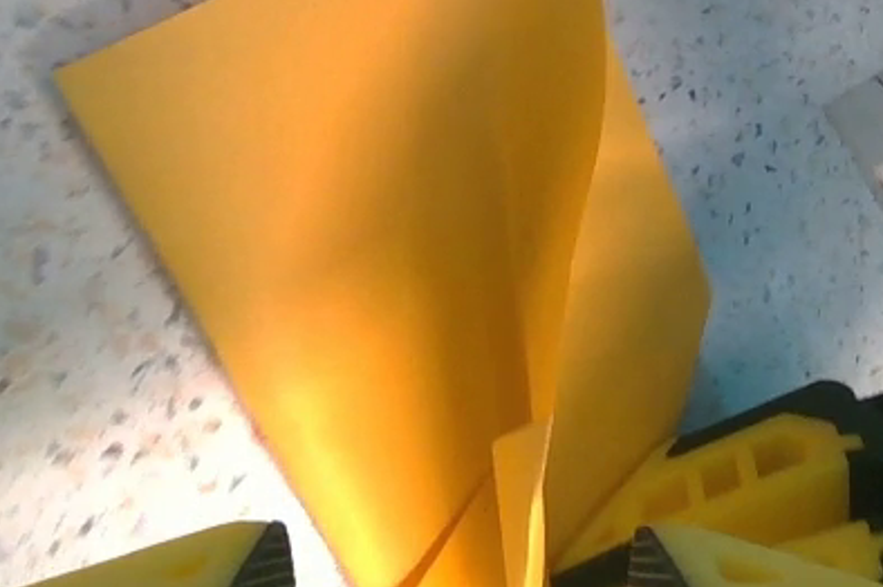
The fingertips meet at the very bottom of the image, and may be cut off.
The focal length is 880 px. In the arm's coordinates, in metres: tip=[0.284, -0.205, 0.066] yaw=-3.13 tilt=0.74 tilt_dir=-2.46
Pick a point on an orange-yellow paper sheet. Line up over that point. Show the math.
Orange-yellow paper sheet: at (382, 155)
Going straight down, the gripper lands at: (259, 447)
Gap right in the picture: about 0.022 m
Gap up in the picture: about 0.048 m
Picture right, in the arm's axes = (cos(yaw), sin(yaw)) = (cos(-3.13), sin(-3.13)) = (-1.000, -0.012)
Picture up, in the arm's axes = (-sin(yaw), cos(yaw)) = (0.012, -1.000)
Move = gap right * picture right + gap up * picture up = 0.022 * (-1.000, -0.012) + 0.048 * (0.012, -1.000) = (-0.021, -0.048) m
New position = tip + move = (0.284, -0.205) + (-0.021, -0.048) = (0.263, -0.253) m
Distance to move = sqrt((-0.021)^2 + (-0.048)^2) = 0.052 m
Lined up before the move (within 0.02 m)? 0.052 >= 0.02, so no
